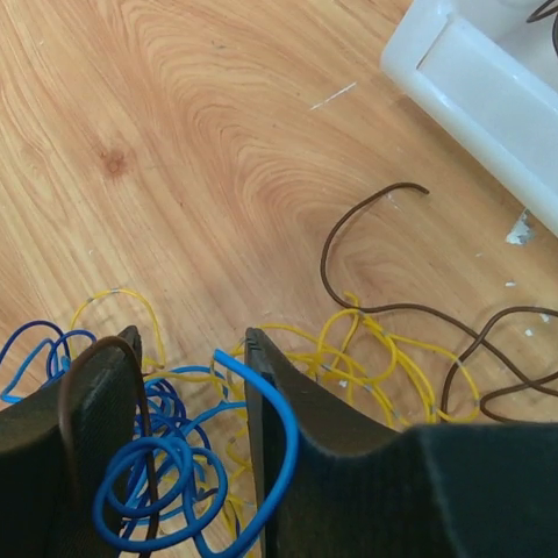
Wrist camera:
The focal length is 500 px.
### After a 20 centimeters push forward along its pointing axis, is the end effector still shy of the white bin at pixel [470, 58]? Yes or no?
No

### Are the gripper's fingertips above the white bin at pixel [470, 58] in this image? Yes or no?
No

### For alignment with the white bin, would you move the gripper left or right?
Right

